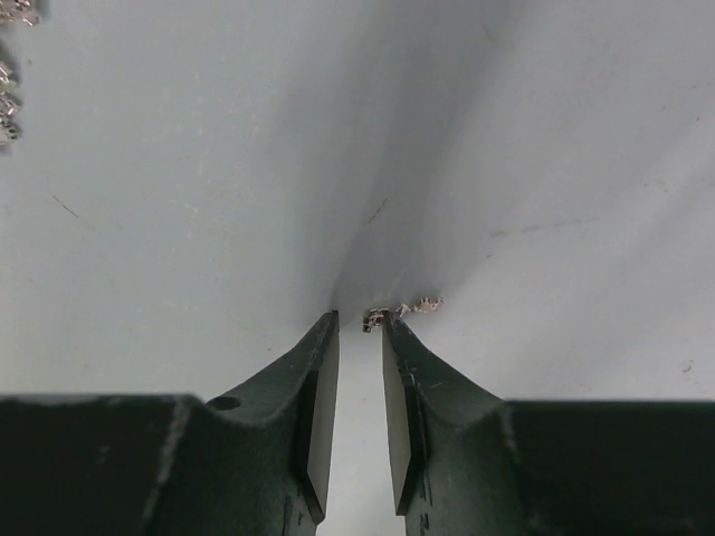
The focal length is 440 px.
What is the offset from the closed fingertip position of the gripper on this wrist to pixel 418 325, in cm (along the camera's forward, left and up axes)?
(0.5, -2.1, -0.2)

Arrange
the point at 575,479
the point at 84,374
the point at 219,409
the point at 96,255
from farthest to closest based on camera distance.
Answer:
the point at 84,374, the point at 96,255, the point at 219,409, the point at 575,479

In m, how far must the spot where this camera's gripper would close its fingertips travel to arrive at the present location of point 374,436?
0.07

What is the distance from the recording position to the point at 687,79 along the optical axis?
0.12 m

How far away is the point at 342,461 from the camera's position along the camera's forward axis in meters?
0.19

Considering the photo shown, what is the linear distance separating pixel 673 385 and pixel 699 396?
0.63 inches

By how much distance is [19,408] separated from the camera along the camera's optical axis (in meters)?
0.03

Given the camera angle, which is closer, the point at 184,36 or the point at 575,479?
the point at 575,479

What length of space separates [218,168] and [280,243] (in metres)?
0.03

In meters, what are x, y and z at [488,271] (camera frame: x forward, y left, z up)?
(0.144, -0.042, 0.000)

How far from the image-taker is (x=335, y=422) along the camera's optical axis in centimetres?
18.0

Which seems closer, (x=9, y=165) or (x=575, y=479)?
(x=575, y=479)

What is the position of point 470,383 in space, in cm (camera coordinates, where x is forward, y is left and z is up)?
(8.5, -2.1, -2.2)

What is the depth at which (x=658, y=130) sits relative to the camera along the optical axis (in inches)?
4.80

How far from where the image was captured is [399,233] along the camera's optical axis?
0.442ft

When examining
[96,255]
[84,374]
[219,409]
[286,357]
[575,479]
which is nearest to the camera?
[575,479]

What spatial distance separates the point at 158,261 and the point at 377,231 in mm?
69

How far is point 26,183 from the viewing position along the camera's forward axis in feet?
0.40

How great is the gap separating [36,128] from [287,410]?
0.343 feet

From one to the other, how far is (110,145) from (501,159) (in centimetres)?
10.8

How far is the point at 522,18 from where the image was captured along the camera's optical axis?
0.10 metres

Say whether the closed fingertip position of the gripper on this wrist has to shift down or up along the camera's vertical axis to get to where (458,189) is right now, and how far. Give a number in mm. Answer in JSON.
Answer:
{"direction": "up", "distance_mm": 41}

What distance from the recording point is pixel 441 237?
13.6 cm

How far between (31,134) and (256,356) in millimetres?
94

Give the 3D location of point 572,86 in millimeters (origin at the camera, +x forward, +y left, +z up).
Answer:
(114, -55, 49)

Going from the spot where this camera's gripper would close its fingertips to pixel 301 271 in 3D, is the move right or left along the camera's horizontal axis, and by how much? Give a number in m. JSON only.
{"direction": "left", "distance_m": 0.019}

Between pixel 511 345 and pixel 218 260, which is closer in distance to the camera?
pixel 218 260
